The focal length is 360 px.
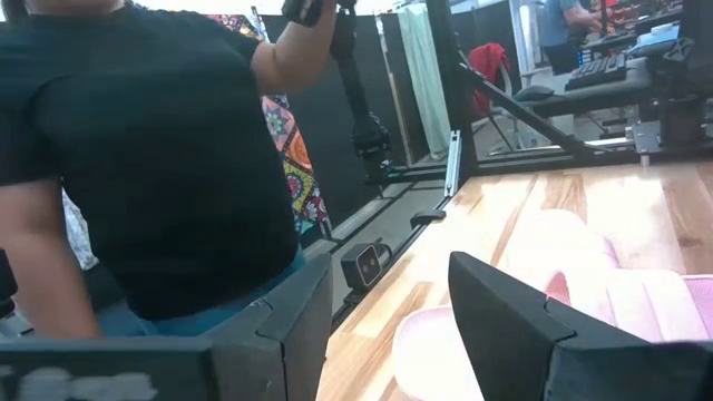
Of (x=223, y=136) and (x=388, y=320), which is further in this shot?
(x=223, y=136)

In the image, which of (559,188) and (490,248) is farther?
(559,188)

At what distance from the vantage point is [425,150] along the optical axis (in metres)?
3.81

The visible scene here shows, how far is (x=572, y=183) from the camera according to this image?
630 millimetres

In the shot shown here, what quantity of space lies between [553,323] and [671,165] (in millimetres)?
714

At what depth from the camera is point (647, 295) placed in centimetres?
22.9

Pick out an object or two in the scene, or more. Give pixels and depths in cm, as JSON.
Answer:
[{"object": "pink slides", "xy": [578, 266], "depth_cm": 26.1}, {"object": "dark shirt", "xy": [145, 146], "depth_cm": 48.7}]

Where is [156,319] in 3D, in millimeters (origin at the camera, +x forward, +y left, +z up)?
(578, 325, -188)

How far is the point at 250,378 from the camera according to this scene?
0.146 ft

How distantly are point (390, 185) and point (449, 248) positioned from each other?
0.43m

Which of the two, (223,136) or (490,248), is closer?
(490,248)

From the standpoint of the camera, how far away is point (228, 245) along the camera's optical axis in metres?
0.58

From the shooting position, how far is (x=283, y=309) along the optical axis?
0.225 ft

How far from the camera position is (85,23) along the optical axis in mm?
475

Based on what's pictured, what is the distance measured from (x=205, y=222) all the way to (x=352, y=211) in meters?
2.74

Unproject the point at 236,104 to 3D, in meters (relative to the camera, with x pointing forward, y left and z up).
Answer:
(0.574, 0.193, 0.157)

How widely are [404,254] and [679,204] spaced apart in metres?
0.37

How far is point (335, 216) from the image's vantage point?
3.14 m
